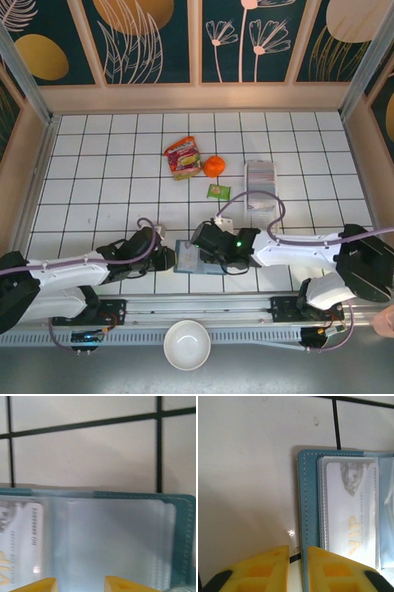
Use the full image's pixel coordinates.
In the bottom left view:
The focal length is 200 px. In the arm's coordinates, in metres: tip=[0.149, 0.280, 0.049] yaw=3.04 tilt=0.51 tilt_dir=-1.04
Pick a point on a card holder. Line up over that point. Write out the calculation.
Card holder: pixel (178, 537)
Going straight down, the gripper lands at: (96, 566)
Gap right in the image: about 0.046 m
Gap up in the image: about 0.020 m
Image right, in the arm's axes = (cos(yaw), sin(yaw)) = (cos(3.04), sin(3.04)) = (-0.995, 0.101)
Image up, in the arm's axes = (-sin(yaw), cos(yaw)) = (-0.101, -0.995)
Move = gap right * image right + gap up * image up = 0.046 * (-0.995, 0.101) + 0.020 * (-0.101, -0.995) = (-0.048, -0.015) m
New position = tip + move = (0.149, 0.280) + (-0.048, -0.015) = (0.101, 0.265) m
Length of the move = sqrt((-0.048)^2 + (-0.015)^2) = 0.050 m
Already lined up (within 0.02 m)? 0.050 >= 0.02, so no
